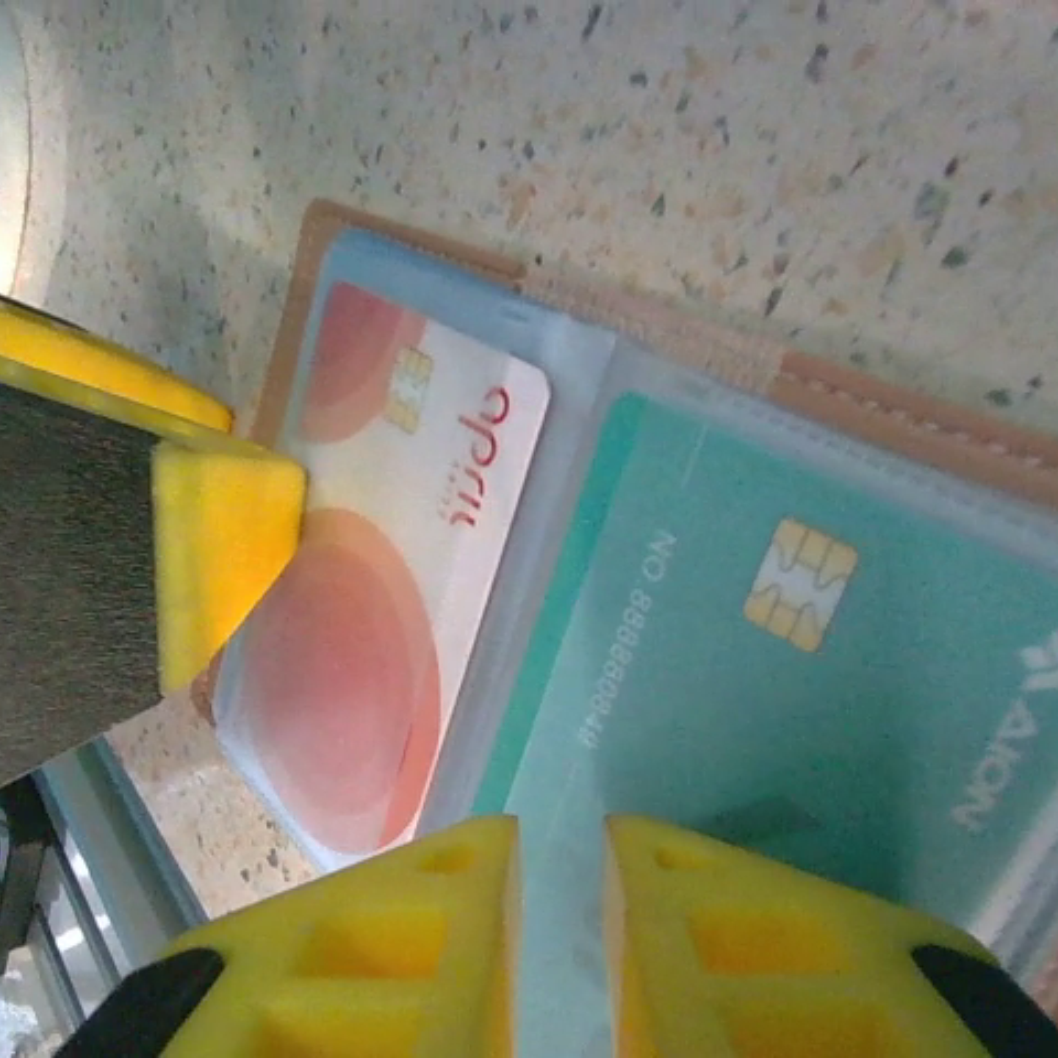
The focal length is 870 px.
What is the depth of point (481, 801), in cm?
11.7
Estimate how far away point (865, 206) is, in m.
0.088
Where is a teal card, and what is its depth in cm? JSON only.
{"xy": [781, 662], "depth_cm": 8.9}
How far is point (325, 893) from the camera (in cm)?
7.2
